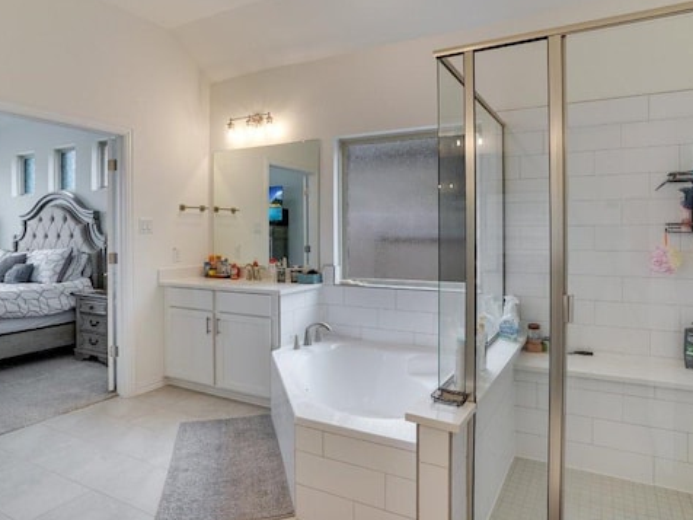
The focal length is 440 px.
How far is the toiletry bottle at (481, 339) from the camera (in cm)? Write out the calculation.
Endpoints: (482, 314), (481, 371)
Actual size ~ 24.1 cm
Size in the image = sqrt((482 - 481)**2 + (371 - 314)**2) = 57 px
Distance = focal length * actual size / size in the image = 440 * 24.1 / 57 = 186.0 cm
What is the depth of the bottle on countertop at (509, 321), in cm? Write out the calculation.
Endpoints: (512, 295), (509, 340)
Actual size ~ 22.7 cm
Size in the image = sqrt((512 - 509)**2 + (340 - 295)**2) = 45 px
Distance = focal length * actual size / size in the image = 440 * 22.7 / 45 = 222.0 cm
